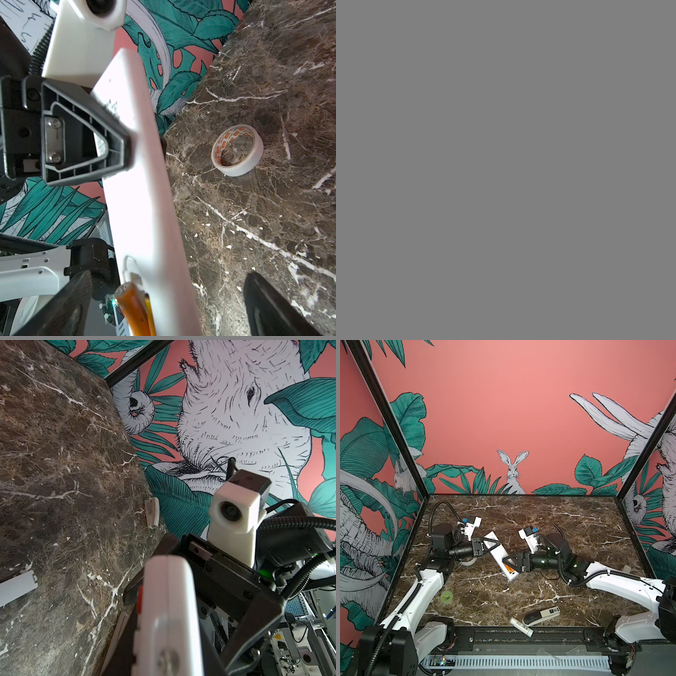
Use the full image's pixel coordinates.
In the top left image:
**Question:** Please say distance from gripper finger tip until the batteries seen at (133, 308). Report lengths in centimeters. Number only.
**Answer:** 2.0

